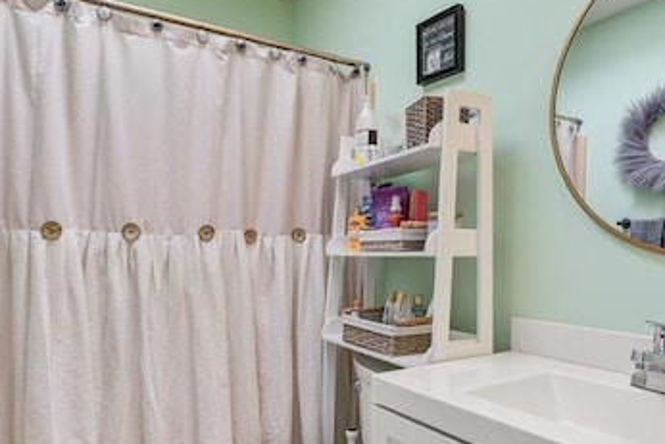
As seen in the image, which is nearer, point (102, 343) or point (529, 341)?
point (529, 341)

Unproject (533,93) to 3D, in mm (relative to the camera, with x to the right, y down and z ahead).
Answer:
(570, -355, 1310)

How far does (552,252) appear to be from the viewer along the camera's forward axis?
3.99 feet

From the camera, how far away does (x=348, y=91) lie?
2.02 meters

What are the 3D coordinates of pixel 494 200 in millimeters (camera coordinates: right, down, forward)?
(502, -59, 1412)

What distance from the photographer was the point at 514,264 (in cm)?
132

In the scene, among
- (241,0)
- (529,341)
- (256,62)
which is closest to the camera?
(529,341)

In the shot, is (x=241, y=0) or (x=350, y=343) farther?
(x=241, y=0)

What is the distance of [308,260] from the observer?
1890mm

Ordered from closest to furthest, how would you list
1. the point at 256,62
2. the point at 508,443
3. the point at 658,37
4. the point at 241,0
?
the point at 508,443, the point at 658,37, the point at 256,62, the point at 241,0

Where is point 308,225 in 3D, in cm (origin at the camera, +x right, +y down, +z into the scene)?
(-8, 3, 191)

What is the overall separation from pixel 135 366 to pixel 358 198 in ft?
3.26

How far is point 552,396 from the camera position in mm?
1030

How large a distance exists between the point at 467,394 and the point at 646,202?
60 cm

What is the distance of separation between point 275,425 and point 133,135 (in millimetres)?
1131

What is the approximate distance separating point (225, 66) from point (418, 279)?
1.04 metres

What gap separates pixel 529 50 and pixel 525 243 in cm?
54

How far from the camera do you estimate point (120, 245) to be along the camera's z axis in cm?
163

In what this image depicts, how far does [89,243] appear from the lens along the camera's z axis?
1.60 m

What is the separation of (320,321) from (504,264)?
2.61 ft

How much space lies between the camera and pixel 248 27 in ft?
8.46

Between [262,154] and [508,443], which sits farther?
[262,154]

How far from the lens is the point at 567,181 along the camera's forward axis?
46.3 inches
